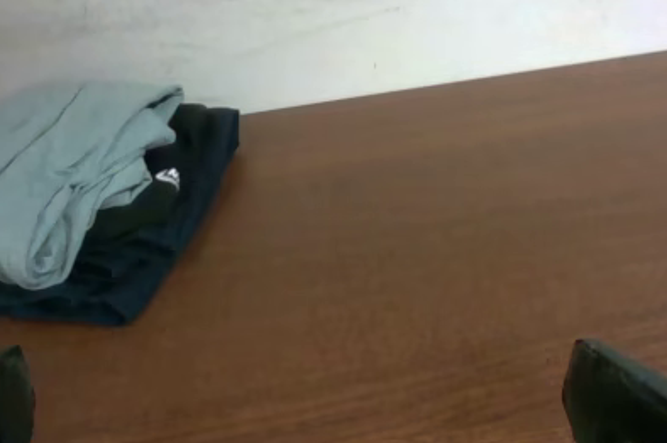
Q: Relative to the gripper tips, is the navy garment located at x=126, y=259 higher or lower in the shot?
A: Higher.
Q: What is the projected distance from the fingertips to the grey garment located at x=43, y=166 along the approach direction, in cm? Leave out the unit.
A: 28.1
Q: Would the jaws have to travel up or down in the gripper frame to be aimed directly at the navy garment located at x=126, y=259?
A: down
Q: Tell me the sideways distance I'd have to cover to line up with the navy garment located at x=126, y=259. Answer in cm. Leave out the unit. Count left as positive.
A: +11.8
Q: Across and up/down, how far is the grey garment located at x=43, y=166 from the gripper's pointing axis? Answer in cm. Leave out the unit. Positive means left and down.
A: [+18.3, +9.2]
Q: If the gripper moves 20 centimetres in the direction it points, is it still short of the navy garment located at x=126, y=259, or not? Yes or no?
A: Yes.
